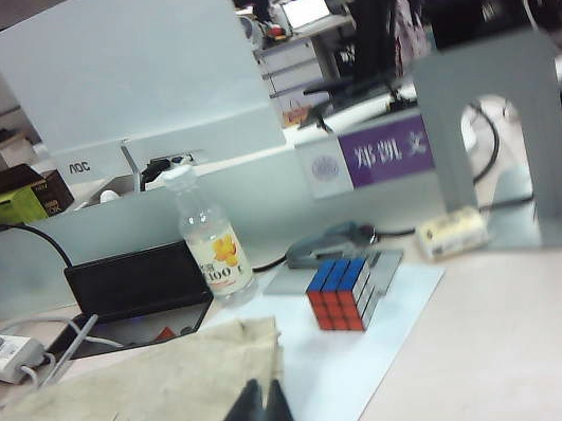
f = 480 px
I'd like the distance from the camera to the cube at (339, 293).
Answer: About 52.9 cm.
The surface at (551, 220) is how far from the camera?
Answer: About 58.8 cm.
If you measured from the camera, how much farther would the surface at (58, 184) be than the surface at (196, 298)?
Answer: About 39.9 cm.
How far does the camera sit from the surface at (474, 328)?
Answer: About 48.8 cm.
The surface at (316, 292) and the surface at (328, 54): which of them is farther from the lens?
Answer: The surface at (328, 54).
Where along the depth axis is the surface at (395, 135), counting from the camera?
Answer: About 62.3 cm.
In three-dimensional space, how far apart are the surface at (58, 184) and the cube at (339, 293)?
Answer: About 85.8 cm.
